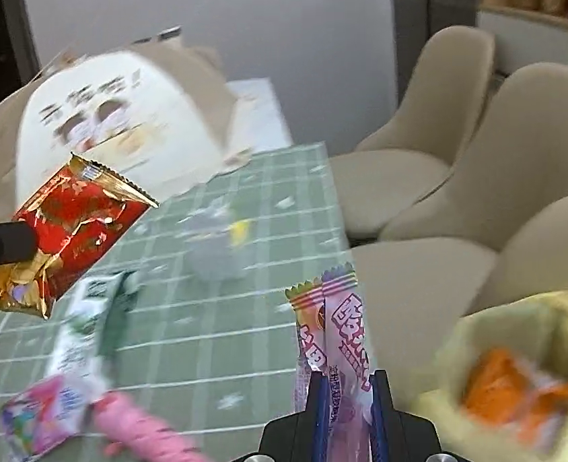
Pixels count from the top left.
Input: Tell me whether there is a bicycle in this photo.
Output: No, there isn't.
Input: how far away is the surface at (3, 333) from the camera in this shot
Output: 42 centimeters.
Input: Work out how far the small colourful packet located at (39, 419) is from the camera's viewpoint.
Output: 27 centimeters.
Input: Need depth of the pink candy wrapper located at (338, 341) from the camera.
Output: 12 centimeters.
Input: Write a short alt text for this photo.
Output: A gripper holds pink snack packets near a table with a green checked cloth, with beige chairs alongside.
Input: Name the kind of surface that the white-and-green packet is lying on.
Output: A table with a green checked cloth
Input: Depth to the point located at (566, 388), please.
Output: 26 centimeters.
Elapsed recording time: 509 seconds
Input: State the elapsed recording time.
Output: 509 seconds
